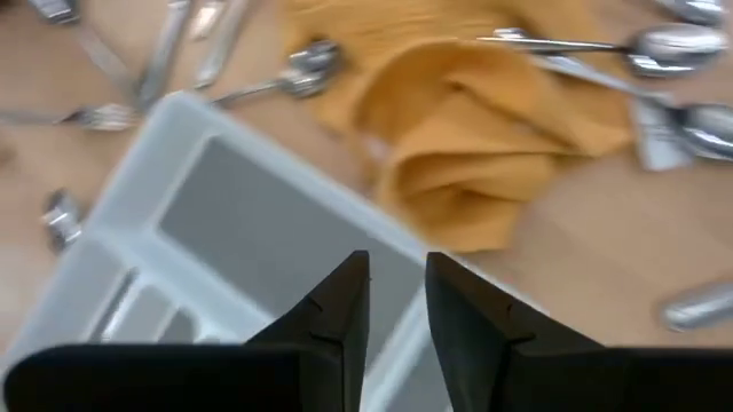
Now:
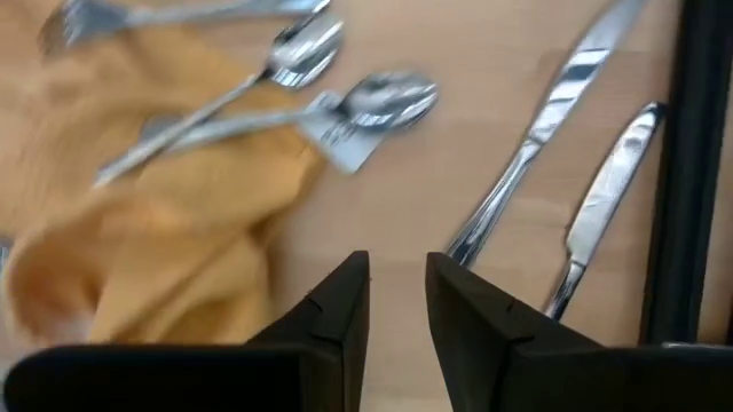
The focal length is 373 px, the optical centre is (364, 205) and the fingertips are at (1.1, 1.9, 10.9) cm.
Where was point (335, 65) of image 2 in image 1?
[688, 78]
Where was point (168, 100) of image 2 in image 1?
[539, 14]
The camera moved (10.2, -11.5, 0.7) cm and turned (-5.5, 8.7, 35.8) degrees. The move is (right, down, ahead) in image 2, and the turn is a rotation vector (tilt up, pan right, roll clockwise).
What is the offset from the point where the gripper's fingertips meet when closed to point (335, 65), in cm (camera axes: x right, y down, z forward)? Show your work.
In image 1: (688, 78)
Lens distortion: small
Corrected for the turn = (688, 78) rotated by (5.5, -8.7, -35.8) degrees = (483, -94)
Parallax in y = -94 − 65 = -159 px
Pixels from centre = -94 − 205 = -299 px
Depth = (focal length × move down − pixels from centre × move ahead) / parallax = (373 × (-11.5) − (-299) × 0.7) / (-159) = (-4289.5 − (-209.3)) / (-159) = -4080.2 / (-159) = 25.7 cm
Right of the camera = (x − centre x) × depth / focal length = (335 − 364) × 25.7 / 373 = -2.0 cm
Down from the camera = (y − centre y) × depth / focal length = (65 − 205) × 25.7 / 373 = -9.6 cm
Offset = (right, down, depth) − fingertips = (-2.0, -9.6, 25.7) − (1.1, 1.9, 10.9) = (-3.1, -11.5, 14.8) cm
Between the fingers? no
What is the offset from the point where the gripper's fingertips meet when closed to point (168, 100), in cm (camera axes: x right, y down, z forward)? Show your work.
In image 1: (539, 14)
Lens distortion: small
Corrected for the turn = (539, 14) rotated by (5.5, -8.7, -35.8) degrees = (330, -78)
Parallax in y = -78 − 100 = -178 px
Pixels from centre = -78 − 205 = -283 px
Depth = (focal length × move down − pixels from centre × move ahead) / parallax = (373 × (-11.5) − (-283) × 0.7) / (-178) = (-4289.5 − (-198.1)) / (-178) = -4091.4 / (-178) = 23.0 cm
Right of the camera ≈ -12.2 cm
Down from the camera ≈ -6.6 cm
Offset = (right, down, depth) − fingertips = (-12.2, -6.6, 23.0) − (1.1, 1.9, 10.9) = (-13.3, -8.5, 12.1) cm
Between the fingers? no
